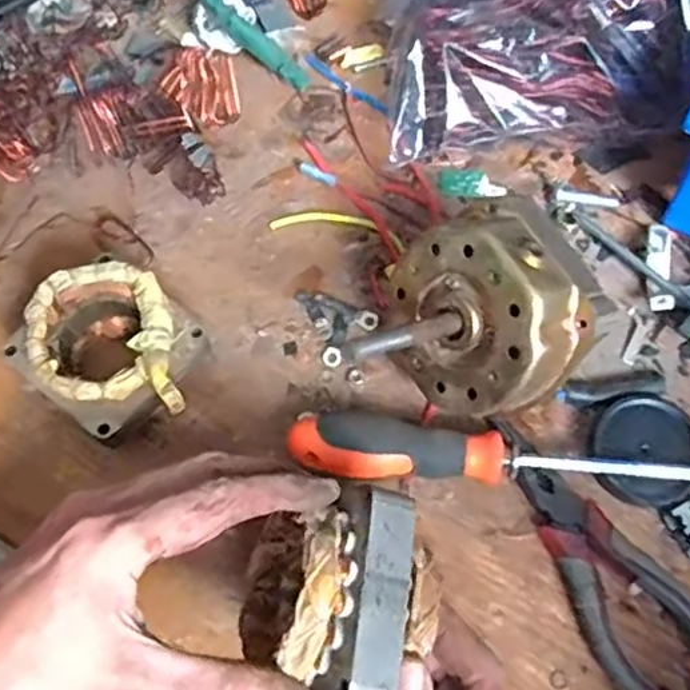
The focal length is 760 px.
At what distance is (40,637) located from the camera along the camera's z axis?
0.260 meters

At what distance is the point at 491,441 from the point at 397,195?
165mm

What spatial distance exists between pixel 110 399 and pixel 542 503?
0.211 m

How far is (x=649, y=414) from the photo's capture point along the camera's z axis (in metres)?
0.383

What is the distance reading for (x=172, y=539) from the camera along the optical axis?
0.272 metres

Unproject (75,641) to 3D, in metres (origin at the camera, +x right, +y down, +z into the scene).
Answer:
(-0.092, 0.101, 0.262)

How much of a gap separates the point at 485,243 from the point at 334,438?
115mm

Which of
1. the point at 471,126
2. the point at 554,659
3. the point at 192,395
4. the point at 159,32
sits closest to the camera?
the point at 554,659

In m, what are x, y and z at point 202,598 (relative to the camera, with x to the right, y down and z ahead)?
(-0.068, 0.121, 0.364)

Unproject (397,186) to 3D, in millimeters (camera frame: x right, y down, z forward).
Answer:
(31, -94, 449)

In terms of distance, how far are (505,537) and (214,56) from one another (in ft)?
1.048

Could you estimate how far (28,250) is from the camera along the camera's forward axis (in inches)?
16.78

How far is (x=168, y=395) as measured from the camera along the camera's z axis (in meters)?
0.348

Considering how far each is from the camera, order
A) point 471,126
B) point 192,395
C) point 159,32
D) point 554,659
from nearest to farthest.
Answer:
1. point 554,659
2. point 192,395
3. point 471,126
4. point 159,32

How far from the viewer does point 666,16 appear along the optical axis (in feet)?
1.396

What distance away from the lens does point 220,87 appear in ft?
1.484

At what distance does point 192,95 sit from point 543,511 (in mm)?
308

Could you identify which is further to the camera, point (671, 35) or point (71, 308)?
point (671, 35)

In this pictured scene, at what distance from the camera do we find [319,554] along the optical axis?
28.7 centimetres

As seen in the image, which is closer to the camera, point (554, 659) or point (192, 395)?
point (554, 659)

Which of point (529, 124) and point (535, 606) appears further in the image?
point (529, 124)

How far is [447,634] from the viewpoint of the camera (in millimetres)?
299

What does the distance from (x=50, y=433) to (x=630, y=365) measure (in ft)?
1.004
